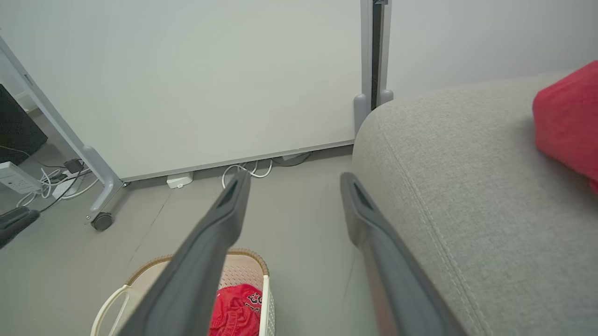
Which is closer: the surface at <348, 59>, the surface at <373, 120>? surface at <373, 120>
Need to know if the surface at <255, 59> is further from the camera than the surface at <302, 190>. (Y/N) N
What's the depth to the surface at <477, 21> in meters? Digits only. 0.575
